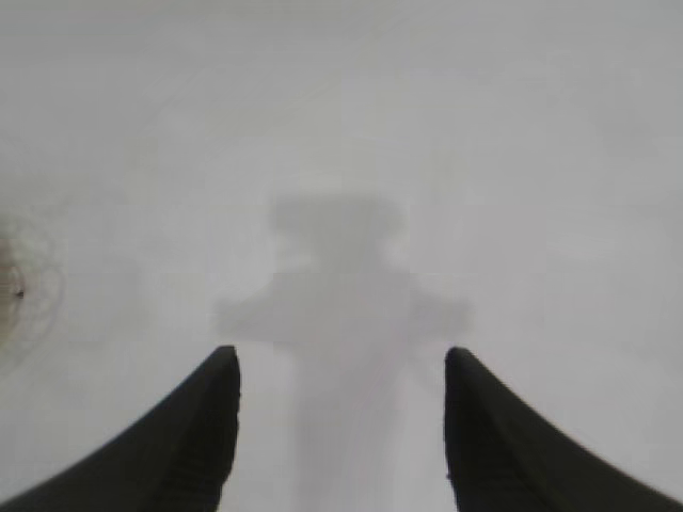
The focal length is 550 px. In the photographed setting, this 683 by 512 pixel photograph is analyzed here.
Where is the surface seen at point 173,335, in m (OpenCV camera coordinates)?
(-0.119, 0.063, 0.380)

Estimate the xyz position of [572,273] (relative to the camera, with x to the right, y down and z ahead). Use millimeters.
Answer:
(160, 21, 387)

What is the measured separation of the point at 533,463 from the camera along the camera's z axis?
0.078 metres

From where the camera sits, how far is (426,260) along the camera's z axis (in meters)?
0.385

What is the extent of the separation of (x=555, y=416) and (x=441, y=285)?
12.1 centimetres

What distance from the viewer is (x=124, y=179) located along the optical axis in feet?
1.244

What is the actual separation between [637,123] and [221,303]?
1.047 feet

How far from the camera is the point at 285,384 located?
381 millimetres

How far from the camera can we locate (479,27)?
1.269 feet

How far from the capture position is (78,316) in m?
0.379

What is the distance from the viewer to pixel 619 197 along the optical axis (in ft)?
1.277

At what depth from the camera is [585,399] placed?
15.18 inches

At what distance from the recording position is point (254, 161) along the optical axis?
0.382 meters

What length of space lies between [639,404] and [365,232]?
0.743 ft

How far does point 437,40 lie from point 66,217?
284 millimetres

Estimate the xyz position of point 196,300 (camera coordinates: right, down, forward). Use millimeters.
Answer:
(-103, 39, 381)

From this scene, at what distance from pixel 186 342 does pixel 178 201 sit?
0.323 ft

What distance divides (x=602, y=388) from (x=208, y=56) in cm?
35.8
